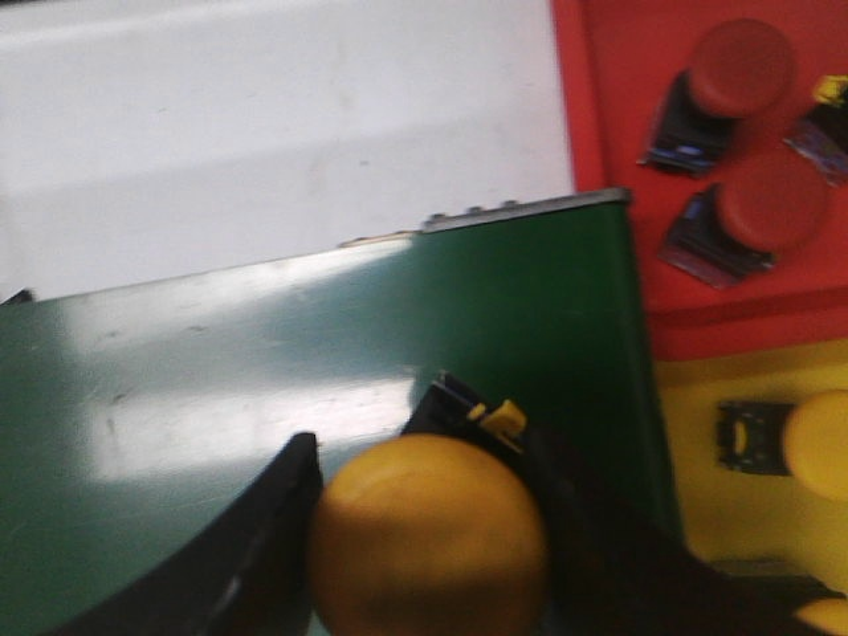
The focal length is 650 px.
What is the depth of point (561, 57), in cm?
29.8
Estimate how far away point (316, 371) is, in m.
0.24
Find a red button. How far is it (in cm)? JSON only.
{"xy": [743, 60], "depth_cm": 24.3}
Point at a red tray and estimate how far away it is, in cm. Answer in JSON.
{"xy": [623, 49], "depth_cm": 32.7}
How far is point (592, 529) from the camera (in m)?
0.08
